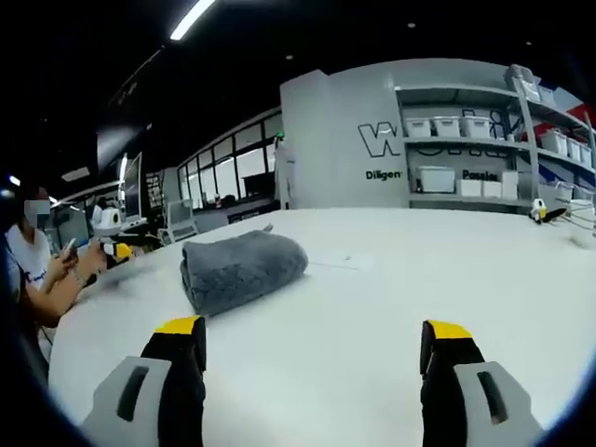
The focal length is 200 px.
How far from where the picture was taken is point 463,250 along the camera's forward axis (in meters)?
0.321

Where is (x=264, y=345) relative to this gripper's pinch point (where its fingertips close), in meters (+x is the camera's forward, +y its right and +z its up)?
(0.052, -0.059, -0.065)

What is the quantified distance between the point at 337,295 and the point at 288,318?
7.7cm

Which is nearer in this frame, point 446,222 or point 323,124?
point 446,222

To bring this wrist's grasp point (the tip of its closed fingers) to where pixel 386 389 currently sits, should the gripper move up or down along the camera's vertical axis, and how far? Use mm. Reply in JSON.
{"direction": "down", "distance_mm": 69}

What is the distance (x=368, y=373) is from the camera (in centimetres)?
13.1

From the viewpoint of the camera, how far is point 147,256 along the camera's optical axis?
544 millimetres

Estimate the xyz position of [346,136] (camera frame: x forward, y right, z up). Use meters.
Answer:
(2.451, 0.522, 1.320)

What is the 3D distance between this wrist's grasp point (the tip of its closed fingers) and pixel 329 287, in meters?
0.163

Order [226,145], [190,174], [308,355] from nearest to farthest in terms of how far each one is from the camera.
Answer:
[308,355] < [226,145] < [190,174]

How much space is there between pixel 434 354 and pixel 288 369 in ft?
0.437

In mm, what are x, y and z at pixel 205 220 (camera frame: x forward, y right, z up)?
(2463, -1434, 168)

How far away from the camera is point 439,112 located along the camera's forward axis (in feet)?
5.619

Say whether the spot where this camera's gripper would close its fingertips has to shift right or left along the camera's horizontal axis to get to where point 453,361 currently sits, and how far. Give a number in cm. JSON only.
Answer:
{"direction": "right", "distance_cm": 5.5}

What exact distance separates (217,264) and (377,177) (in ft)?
8.301

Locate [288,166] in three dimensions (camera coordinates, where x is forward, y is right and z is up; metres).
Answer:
(2.698, -0.295, 0.945)

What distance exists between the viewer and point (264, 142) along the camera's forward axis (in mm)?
3797

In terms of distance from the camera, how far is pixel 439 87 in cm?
121.7

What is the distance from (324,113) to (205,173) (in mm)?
4312

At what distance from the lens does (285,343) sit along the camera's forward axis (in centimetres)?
18.3

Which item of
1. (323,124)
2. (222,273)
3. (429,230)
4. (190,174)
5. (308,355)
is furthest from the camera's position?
(190,174)

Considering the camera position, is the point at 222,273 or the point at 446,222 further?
the point at 446,222

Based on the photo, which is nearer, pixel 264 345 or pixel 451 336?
pixel 451 336

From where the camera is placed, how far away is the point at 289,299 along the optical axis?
26.6 centimetres

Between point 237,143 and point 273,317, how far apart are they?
4838 mm

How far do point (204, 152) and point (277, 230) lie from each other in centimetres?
569.9

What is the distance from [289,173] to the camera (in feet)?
9.013
